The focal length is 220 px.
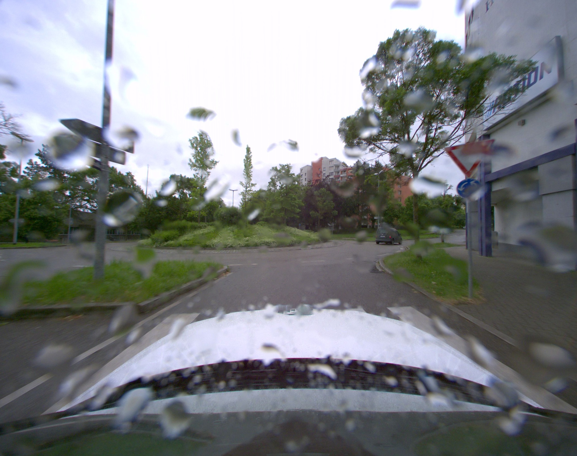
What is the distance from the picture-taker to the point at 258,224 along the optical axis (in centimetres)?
2241

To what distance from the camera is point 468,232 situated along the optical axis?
16.7 m

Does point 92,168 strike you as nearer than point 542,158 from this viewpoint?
Yes

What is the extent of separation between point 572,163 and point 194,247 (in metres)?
19.7

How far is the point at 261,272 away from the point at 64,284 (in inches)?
181

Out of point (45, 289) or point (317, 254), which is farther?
point (317, 254)

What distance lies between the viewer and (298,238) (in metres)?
19.3

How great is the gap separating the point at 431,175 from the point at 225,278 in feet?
20.0

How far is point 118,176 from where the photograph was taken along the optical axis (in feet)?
98.1

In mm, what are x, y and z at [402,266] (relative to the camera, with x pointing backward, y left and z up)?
(-7898, -4036, -1438)

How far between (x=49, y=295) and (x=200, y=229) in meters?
17.7

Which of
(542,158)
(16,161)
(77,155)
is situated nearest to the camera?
(77,155)

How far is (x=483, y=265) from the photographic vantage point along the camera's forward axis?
8.88m

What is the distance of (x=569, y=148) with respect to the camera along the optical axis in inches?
325

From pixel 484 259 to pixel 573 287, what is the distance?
226 inches

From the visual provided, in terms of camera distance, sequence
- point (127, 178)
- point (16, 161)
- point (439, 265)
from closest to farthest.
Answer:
1. point (439, 265)
2. point (16, 161)
3. point (127, 178)

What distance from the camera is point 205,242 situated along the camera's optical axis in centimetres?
1651

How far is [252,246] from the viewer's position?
1615 cm

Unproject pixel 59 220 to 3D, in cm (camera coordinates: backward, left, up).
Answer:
(-2956, 3195, 85)

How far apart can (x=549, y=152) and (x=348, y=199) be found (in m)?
51.9

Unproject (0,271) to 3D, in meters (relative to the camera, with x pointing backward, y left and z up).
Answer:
(-7.49, 10.13, -1.52)

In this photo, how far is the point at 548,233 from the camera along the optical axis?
29.8 ft

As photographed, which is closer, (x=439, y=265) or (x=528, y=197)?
(x=439, y=265)
